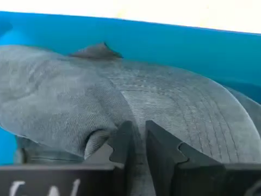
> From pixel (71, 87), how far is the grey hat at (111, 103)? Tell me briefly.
Best guess: 1in.
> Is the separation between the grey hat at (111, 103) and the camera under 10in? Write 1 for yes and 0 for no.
1
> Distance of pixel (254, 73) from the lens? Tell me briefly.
Roughly 5in.
